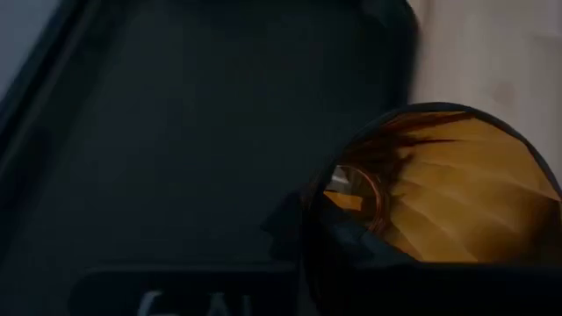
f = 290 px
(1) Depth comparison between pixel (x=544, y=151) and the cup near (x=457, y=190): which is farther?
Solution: pixel (x=544, y=151)
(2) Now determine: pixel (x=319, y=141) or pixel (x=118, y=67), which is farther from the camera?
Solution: pixel (x=118, y=67)
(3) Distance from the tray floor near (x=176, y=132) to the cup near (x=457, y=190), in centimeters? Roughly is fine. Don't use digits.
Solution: twenty-three centimetres
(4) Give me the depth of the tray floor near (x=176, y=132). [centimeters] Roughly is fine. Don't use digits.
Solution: twenty-seven centimetres
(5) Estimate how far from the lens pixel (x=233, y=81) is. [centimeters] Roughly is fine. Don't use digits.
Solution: twenty-eight centimetres
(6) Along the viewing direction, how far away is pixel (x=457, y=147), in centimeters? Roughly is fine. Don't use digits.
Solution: twelve centimetres
